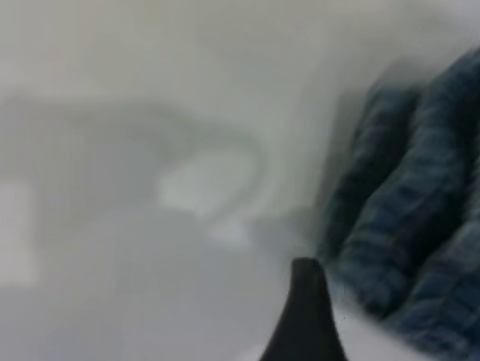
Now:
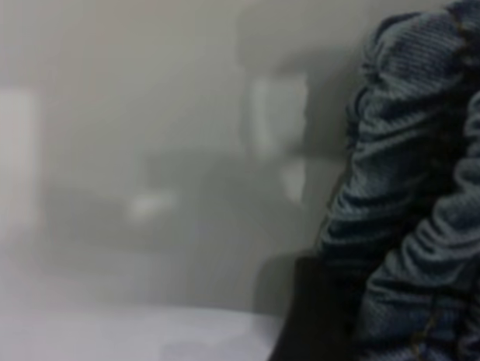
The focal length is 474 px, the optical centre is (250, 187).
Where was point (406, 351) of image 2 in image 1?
on the gripper
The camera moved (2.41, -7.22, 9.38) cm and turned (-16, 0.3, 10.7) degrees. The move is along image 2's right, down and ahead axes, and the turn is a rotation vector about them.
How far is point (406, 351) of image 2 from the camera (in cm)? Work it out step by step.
In image 1: it moves with the camera, so can't triangulate
Depth by eye ≈ 8.5 cm
